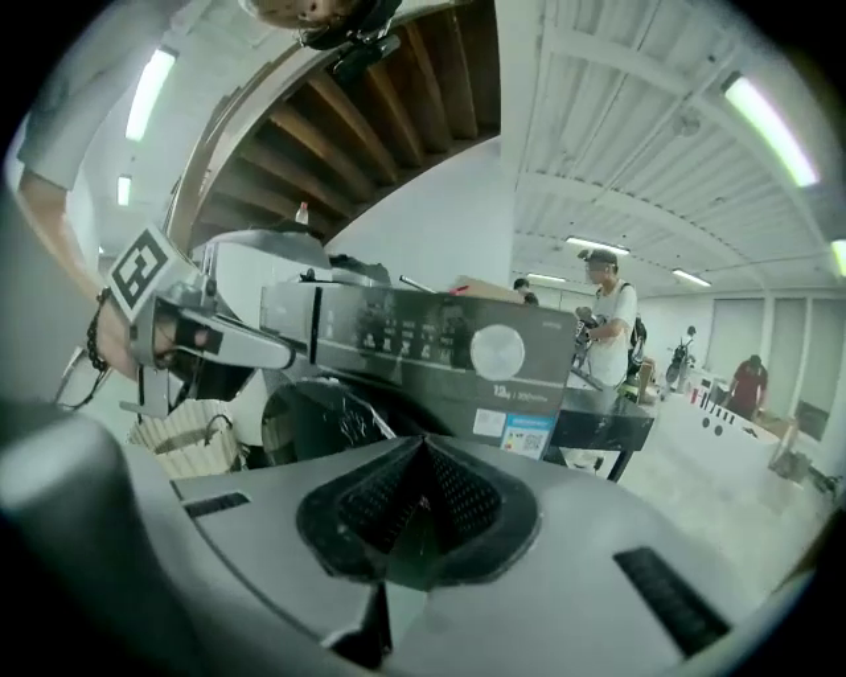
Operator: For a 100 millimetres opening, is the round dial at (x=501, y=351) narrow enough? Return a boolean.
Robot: True
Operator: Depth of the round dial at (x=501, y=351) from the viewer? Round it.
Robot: 23 centimetres
